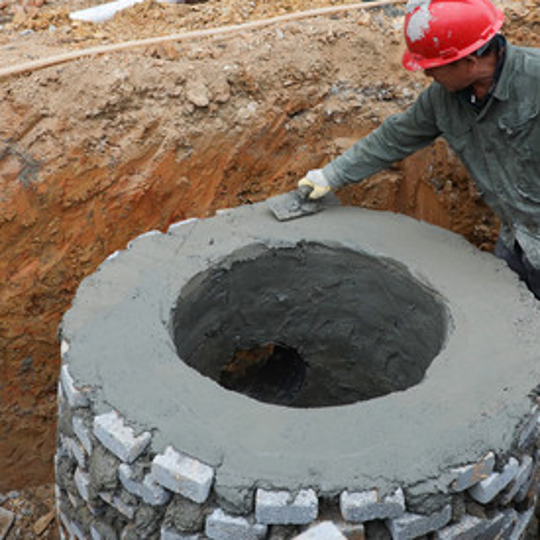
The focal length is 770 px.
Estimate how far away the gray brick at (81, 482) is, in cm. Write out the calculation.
Edge pixels: (79, 468), (84, 500)
Actual span ≈ 10.4 cm
Apparent span = √((84 - 79)² + (500 - 468)²) = 32 px
Distance from the camera = focal length × actual span / apparent span = 770 × 10.4 / 32 = 250.2 cm
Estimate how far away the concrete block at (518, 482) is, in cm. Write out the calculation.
Edge pixels: (531, 457), (503, 505)
Actual span ≈ 17.8 cm
Apparent span = √((531 - 503)² + (505 - 457)²) = 56 px
Distance from the camera = focal length × actual span / apparent span = 770 × 17.8 / 56 = 244.8 cm
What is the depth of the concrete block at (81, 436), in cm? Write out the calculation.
Edge pixels: (73, 416), (92, 450)
Actual span ≈ 12.3 cm
Apparent span = √((92 - 73)² + (450 - 416)²) = 39 px
Distance from the camera = focal length × actual span / apparent span = 770 × 12.3 / 39 = 242.8 cm
